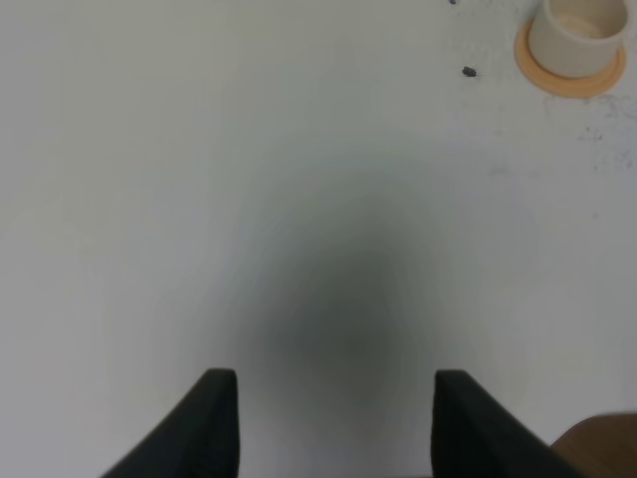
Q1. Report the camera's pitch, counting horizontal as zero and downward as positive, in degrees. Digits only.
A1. 65

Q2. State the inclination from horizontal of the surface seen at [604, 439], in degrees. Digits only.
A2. 2

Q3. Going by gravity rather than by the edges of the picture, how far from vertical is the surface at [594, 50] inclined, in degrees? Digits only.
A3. 1

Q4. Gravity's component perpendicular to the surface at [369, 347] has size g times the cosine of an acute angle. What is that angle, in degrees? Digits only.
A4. 0

